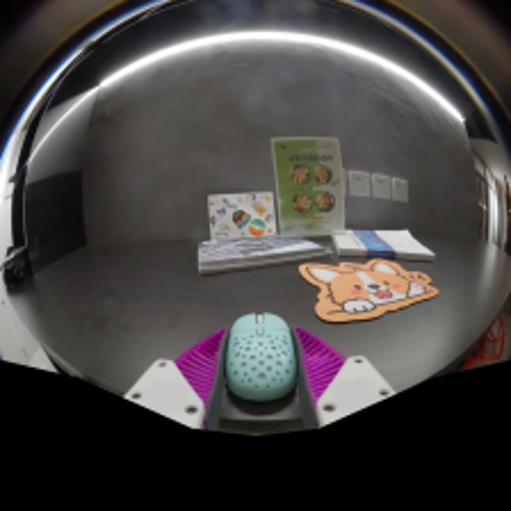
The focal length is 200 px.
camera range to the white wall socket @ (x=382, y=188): 616 millimeters
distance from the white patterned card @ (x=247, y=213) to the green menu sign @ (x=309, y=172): 234 millimeters
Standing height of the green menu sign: 304 millimeters
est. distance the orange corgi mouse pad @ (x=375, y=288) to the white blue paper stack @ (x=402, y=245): 287 millimeters
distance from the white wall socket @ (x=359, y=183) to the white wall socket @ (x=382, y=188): 107 millimeters
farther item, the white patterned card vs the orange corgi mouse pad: the white patterned card
